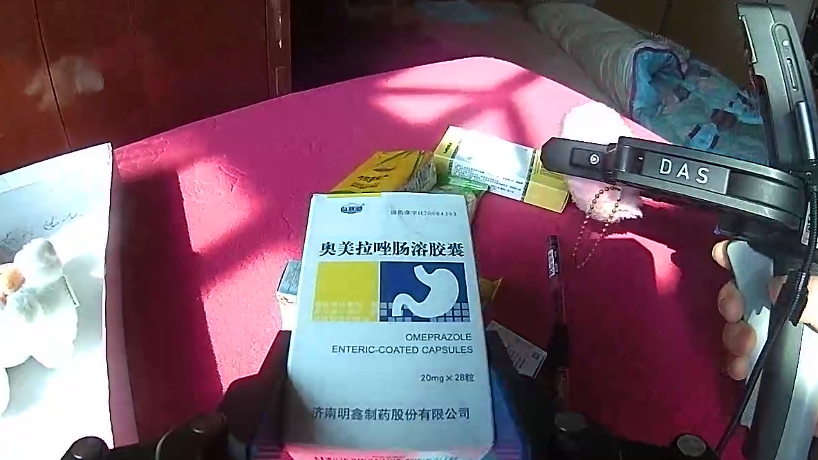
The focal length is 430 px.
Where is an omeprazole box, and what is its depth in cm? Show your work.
Location: (393, 320)
Opposite edges: (289, 332), (483, 332)
Apparent span = 483 - 289 = 194 px
Real span ≈ 5.0 cm
Depth = focal length · real span / apparent span = 430 · 5.0 / 194 = 11.1 cm
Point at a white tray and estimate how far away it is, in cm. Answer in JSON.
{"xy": [47, 203], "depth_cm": 28.7}
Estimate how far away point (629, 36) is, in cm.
119.5
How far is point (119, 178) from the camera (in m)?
0.31
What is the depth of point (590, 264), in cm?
28.3
